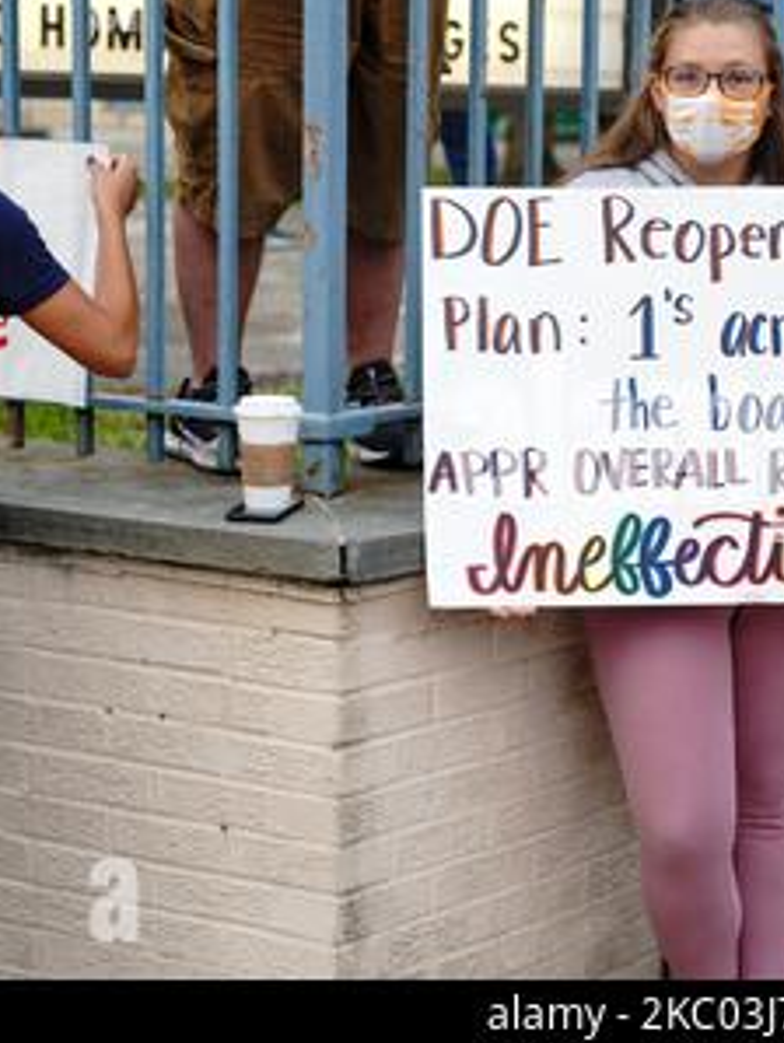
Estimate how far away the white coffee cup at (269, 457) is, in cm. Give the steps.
Opposite edges: (270, 394), (264, 521)
Actual size ≈ 19.1 cm
Apparent size = √((270 − 264)² + (521 − 394)²) = 127 px
Focal length ≈ 2560 px
Depth = focal length × actual size / apparent size = 2560 × 19.1 / 127 = 385.0 cm
